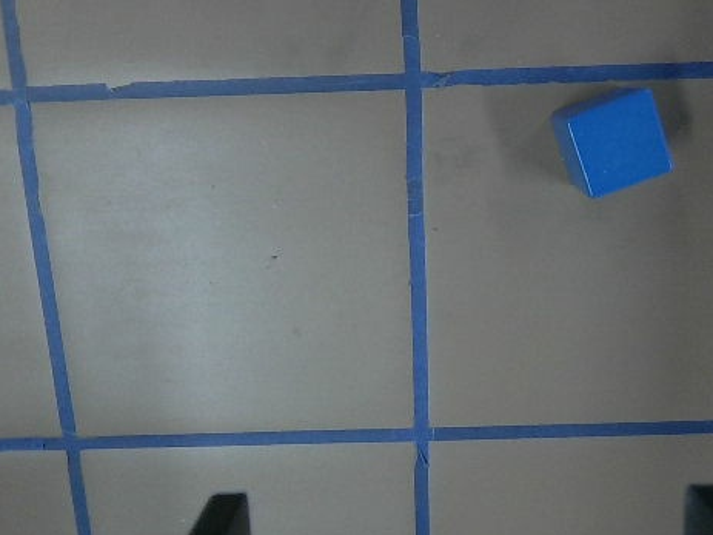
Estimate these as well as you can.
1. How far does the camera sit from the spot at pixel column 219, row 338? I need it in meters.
Roughly 0.493 m
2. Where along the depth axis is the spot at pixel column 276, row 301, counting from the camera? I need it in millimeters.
Roughly 483 mm
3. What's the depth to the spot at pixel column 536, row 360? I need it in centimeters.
Roughly 48.0 cm
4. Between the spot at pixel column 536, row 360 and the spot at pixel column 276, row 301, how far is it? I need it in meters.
Roughly 0.180 m
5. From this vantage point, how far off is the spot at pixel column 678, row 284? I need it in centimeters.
Roughly 45.8 cm
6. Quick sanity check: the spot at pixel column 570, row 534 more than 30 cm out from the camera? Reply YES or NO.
YES
